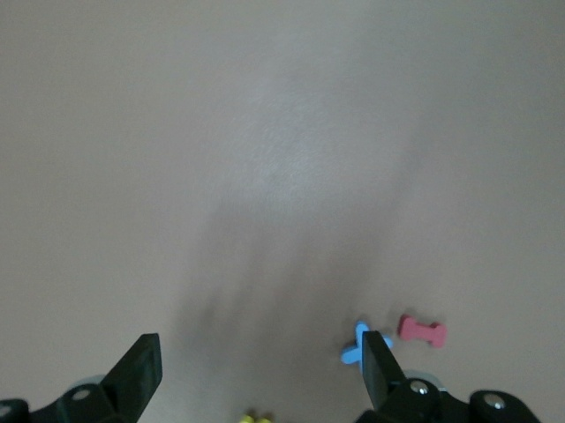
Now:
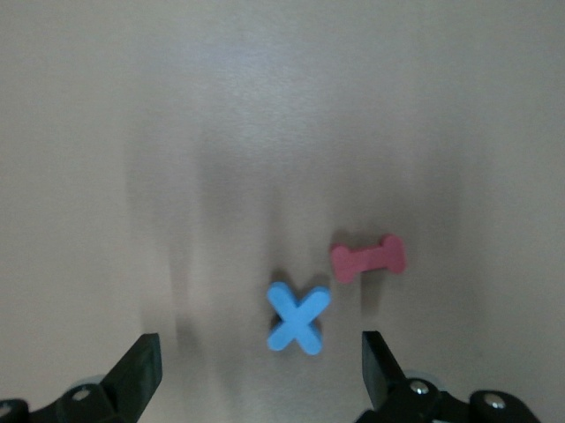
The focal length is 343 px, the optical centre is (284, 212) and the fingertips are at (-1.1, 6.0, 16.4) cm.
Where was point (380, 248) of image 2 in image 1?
[431, 329]
